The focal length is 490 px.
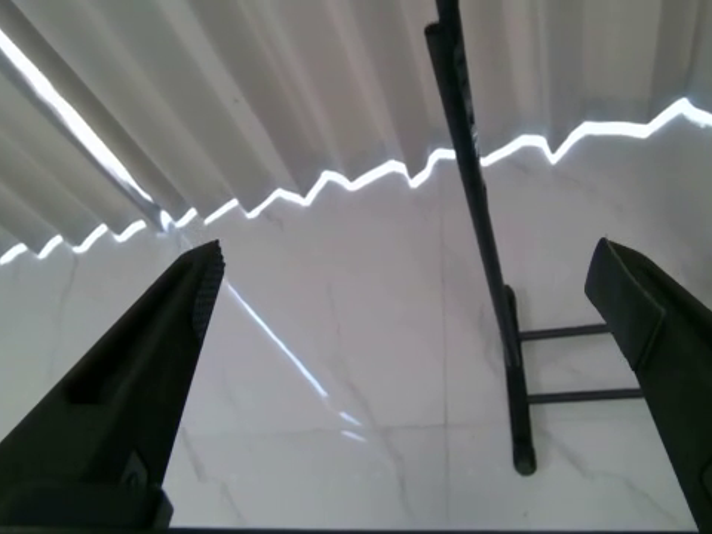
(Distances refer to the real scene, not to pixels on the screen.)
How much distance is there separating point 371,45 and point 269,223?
610mm

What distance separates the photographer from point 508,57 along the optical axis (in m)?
1.103

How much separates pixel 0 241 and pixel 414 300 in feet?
4.980

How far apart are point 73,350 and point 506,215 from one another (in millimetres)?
1280

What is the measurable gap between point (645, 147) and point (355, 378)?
0.932 m

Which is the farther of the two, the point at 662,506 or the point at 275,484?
the point at 275,484

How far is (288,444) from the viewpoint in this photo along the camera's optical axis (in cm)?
107.6

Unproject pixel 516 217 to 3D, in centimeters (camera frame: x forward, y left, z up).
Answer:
(121.9, -40.6, 12.5)

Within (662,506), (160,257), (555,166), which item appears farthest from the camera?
(160,257)

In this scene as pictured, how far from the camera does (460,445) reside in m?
0.962

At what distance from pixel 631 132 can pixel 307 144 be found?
0.852 m

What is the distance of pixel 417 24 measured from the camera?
1.056m

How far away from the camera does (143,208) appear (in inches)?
61.97

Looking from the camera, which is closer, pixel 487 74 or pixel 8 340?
pixel 487 74

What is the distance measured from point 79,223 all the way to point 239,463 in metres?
1.056

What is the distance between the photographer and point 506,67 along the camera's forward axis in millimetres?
1125

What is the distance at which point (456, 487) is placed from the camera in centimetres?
92.2

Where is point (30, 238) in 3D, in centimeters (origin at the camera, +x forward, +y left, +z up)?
(170.8, 114.2, 10.1)

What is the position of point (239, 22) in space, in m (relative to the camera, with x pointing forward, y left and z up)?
(1.074, 0.258, 0.540)

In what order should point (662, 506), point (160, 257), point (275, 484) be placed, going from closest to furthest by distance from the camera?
point (662, 506)
point (275, 484)
point (160, 257)

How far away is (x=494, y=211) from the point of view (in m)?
1.246

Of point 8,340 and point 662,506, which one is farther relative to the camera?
point 8,340

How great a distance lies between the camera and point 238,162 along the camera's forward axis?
138.9 cm
